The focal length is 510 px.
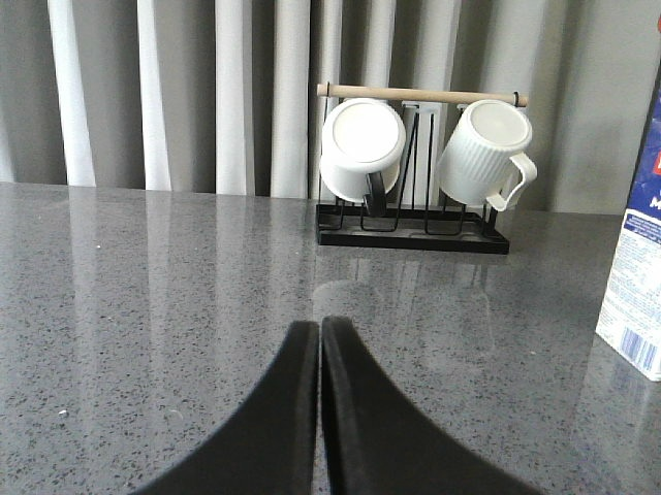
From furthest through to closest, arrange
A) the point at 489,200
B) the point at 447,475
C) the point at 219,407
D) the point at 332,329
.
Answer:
1. the point at 489,200
2. the point at 219,407
3. the point at 332,329
4. the point at 447,475

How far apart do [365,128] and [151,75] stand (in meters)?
0.349

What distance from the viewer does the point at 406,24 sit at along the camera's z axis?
28.69 inches

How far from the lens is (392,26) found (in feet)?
2.292

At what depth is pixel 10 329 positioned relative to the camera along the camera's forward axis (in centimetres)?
36.4

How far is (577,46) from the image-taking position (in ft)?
2.468

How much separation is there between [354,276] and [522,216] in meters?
0.379

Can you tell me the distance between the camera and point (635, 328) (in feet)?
1.232

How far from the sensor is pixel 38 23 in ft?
2.384

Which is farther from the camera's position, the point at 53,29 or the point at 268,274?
the point at 53,29

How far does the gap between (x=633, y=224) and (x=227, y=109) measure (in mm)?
537

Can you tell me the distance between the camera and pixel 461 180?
57.1 centimetres

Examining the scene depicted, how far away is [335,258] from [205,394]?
256 mm

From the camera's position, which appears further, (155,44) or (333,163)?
(155,44)

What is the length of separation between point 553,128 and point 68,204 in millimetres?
715

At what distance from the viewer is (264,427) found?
0.233 feet

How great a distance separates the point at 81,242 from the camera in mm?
534

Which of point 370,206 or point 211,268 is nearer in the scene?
point 211,268

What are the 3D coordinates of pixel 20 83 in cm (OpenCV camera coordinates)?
(-45.3, -20.7, 74.3)

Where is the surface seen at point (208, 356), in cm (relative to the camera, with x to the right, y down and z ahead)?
(-8.4, 9.0, 34.8)

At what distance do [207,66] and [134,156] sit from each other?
0.586 ft

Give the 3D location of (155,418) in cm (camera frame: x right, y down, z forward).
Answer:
(-9.9, 10.9, 28.7)

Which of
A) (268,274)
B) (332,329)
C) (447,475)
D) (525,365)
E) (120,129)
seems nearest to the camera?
(447,475)
